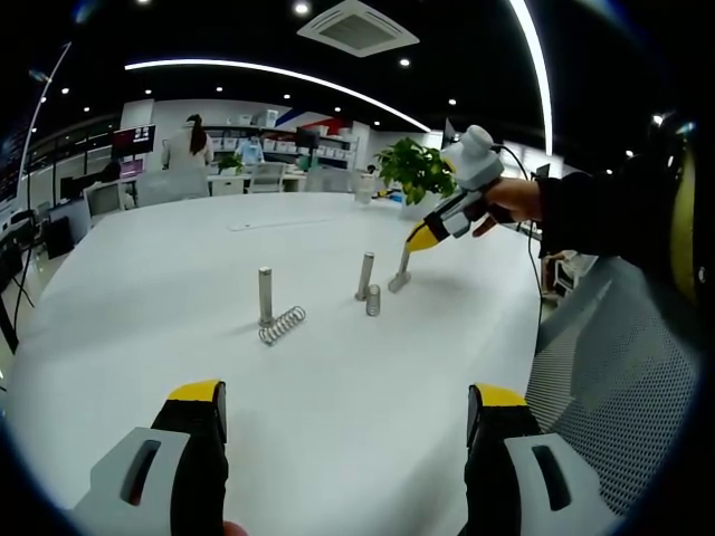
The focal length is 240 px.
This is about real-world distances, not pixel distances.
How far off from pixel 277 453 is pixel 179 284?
0.249 metres

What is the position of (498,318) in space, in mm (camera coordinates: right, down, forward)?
(210, 59, 288)

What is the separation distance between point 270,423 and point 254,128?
6.051 meters

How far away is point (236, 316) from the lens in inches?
8.60

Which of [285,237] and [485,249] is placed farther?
[485,249]

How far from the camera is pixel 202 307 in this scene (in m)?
0.219

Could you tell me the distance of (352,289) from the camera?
30.8 centimetres

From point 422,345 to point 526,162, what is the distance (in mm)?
6204

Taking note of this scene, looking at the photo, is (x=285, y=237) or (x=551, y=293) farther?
(x=551, y=293)

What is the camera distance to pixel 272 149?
481.7 centimetres

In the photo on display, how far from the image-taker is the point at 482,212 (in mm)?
266

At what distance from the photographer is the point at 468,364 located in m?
0.201

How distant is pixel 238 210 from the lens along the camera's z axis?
0.670 meters

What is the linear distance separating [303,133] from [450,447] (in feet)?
14.965

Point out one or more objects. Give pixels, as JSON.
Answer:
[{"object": "ceiling strips", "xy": [280, 73]}]

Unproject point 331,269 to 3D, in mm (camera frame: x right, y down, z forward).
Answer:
(-32, -12, 356)

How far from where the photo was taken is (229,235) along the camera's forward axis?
0.442 m

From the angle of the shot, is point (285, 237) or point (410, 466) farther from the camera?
point (285, 237)
